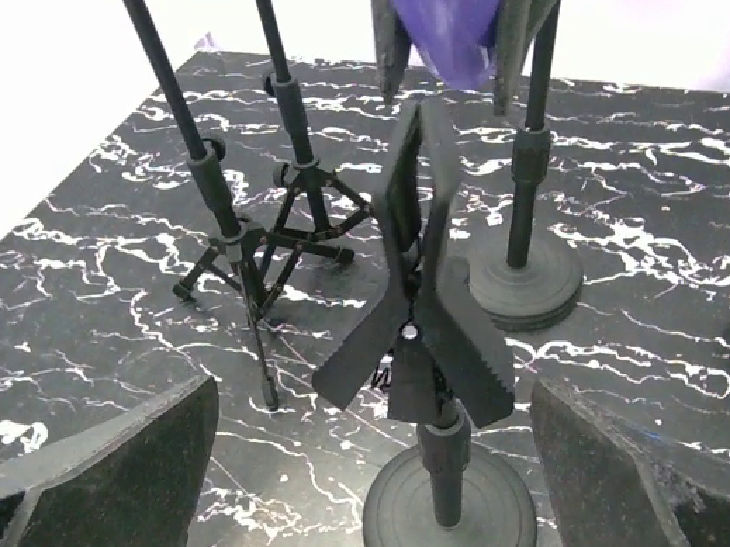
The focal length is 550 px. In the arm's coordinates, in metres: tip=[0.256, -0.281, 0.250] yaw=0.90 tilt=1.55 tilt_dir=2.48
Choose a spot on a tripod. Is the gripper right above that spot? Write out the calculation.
Tripod: at (449, 529)
Spot straight below the gripper: (373, 391)
Offset right in the image ≈ 0.021 m
Offset up in the image ≈ 0.037 m (measured parallel to the ground, though from here the point appears below the landing spot)
Image right, in the arm's axes = (cos(yaw), sin(yaw)) = (cos(0.90), sin(0.90)) = (0.622, 0.783)
Image up, in the arm's axes = (-sin(yaw), cos(yaw)) = (-0.783, 0.622)
Move = offset right × image right + offset up × image up = 0.021 × (0.622, 0.783) + 0.037 × (-0.783, 0.622) = (-0.016, 0.039) m
New position = tip + move = (0.256, -0.281) + (-0.016, 0.039) = (0.240, -0.242) m
Length of the move = √((-0.016)² + 0.039²) = 0.042 m
Lined up (within 0.02 m)? 0.042 ≥ 0.02, so no
